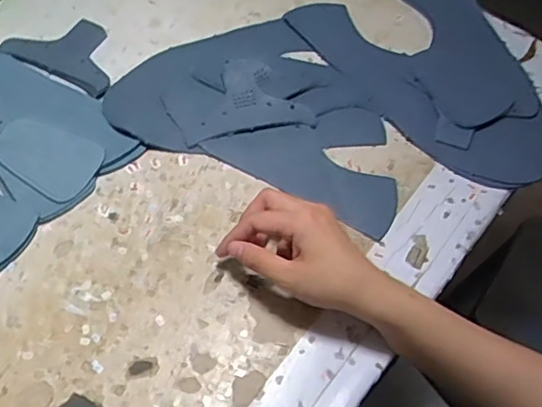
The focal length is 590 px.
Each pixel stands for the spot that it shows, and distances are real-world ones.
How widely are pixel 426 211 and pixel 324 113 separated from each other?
0.134 meters

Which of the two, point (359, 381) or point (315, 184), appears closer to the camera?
point (359, 381)

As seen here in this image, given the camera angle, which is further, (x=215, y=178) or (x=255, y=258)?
(x=215, y=178)

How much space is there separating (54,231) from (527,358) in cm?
38.7

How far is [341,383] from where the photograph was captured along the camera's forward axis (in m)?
0.441

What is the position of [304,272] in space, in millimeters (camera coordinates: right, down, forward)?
(24, 49, 428)

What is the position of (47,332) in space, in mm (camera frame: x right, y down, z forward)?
(-168, 97, 445)

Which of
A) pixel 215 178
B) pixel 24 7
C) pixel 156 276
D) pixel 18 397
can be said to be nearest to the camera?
pixel 18 397

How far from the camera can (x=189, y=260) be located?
1.592 feet

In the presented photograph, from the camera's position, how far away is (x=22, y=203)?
49.2cm

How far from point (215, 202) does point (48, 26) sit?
27.6cm

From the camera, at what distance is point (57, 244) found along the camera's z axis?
0.487m

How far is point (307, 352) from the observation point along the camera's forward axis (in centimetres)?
45.1

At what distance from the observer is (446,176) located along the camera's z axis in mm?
542

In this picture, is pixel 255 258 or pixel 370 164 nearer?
pixel 255 258

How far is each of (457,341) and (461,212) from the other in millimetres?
131

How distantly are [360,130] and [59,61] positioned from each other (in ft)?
0.992

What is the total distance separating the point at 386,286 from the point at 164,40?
35.5cm

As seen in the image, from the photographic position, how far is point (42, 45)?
0.589 meters

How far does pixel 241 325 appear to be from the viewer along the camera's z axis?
0.457m

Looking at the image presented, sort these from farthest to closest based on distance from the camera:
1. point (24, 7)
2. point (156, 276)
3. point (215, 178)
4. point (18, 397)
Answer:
point (24, 7) → point (215, 178) → point (156, 276) → point (18, 397)

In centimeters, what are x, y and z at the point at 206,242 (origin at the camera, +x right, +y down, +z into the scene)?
(-5.4, 3.2, 49.5)

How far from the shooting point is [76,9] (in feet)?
2.085
